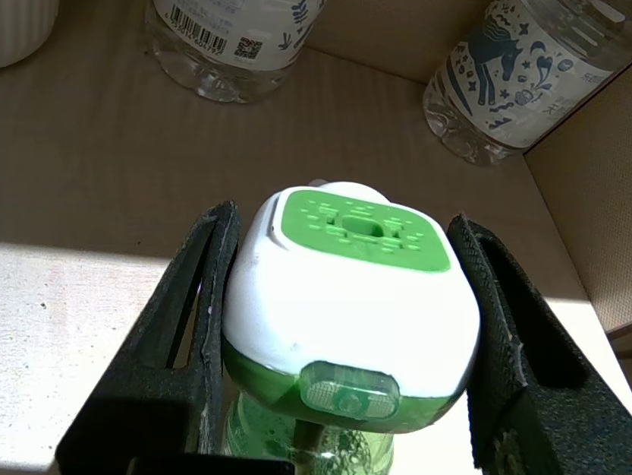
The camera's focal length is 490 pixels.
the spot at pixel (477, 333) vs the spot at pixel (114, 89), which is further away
The spot at pixel (114, 89)

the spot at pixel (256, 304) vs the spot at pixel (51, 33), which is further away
The spot at pixel (51, 33)

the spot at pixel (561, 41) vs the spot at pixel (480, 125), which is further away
The spot at pixel (480, 125)

